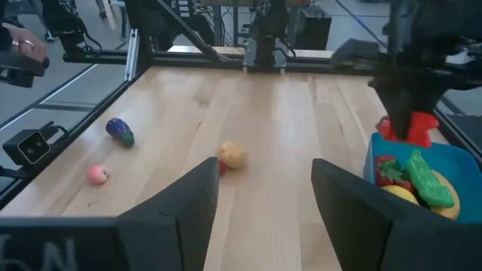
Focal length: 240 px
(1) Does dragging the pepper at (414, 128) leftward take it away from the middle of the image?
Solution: No
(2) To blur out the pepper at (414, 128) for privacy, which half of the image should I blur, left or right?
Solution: Right
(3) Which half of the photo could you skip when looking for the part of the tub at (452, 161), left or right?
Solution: Left
